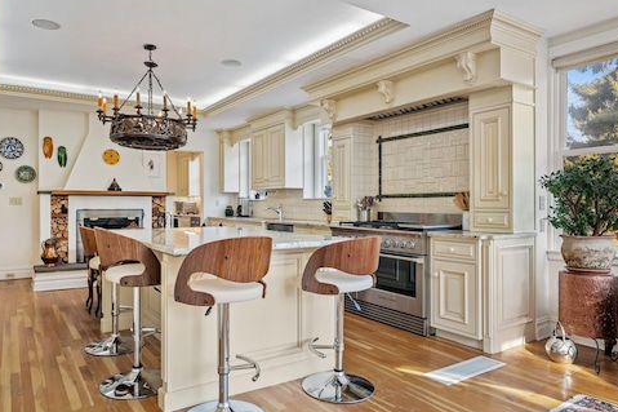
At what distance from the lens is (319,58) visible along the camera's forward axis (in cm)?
454

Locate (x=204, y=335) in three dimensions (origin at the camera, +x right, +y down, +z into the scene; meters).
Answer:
(-0.61, 0.75, 2.62)

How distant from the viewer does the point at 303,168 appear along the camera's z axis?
6621 mm

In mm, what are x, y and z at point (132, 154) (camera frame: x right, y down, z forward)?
(-2890, -843, 7218)

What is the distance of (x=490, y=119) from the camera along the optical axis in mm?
3928

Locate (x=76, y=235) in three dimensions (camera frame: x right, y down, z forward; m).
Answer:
(-3.53, 0.45, 6.66)

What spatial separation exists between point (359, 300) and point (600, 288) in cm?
205

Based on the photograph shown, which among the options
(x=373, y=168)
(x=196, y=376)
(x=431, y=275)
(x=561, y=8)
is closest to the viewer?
(x=196, y=376)

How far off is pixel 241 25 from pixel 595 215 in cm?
318

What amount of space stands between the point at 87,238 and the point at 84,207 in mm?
3561

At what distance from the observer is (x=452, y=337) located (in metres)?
3.92

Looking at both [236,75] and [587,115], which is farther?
[236,75]

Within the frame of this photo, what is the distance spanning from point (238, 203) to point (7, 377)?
18.6 feet

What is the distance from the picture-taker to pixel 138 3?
11.3 feet

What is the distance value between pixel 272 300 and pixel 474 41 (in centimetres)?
253

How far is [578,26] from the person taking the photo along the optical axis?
3.76m

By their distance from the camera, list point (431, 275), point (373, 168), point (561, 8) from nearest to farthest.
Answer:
point (561, 8) → point (431, 275) → point (373, 168)

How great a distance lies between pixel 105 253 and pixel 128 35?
240 centimetres

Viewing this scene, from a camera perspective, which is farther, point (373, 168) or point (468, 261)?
point (373, 168)

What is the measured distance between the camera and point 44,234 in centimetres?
641

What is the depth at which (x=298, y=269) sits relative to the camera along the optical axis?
2998 mm

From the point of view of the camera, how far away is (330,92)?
5049mm

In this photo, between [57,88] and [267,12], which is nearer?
[267,12]
